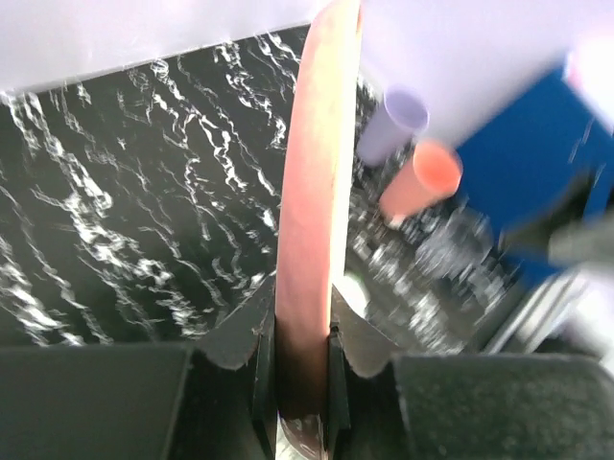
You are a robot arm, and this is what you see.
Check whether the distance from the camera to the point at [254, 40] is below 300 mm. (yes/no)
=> no
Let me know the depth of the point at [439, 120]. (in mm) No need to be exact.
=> 824 mm, roughly.
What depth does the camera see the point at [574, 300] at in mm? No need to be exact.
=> Somewhere near 766 mm.
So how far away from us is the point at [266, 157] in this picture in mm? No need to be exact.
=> The depth is 635 mm.
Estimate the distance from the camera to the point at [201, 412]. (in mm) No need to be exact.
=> The camera is 44 mm from the point at [201, 412].
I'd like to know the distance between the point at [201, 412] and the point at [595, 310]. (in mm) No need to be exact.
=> Best guess: 971 mm.
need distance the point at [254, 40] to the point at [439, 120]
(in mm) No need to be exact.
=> Roughly 428 mm in a straight line.
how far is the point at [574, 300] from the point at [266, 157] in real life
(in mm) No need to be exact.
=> I get 689 mm.
